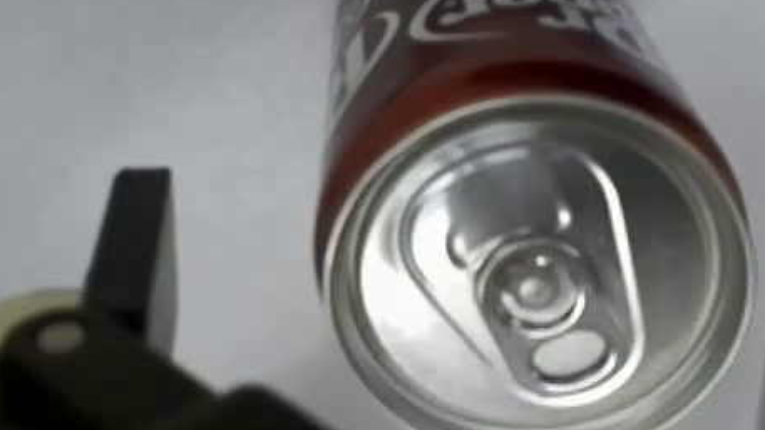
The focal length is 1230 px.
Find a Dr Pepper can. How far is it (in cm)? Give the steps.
Position in the image: (534, 250)
Edges: (325, 301), (676, 82)
Size in pixels = √((676 − 325)² + (301 − 82)²) = 414 px
Physical size ≈ 5.5 cm
Distance from the camera = focal length × physical size ÷ size in pixels = 1230 × 5.5 ÷ 414 = 16.3 cm
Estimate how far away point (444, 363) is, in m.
0.166
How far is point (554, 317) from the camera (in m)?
0.162
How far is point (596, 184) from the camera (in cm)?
15.8
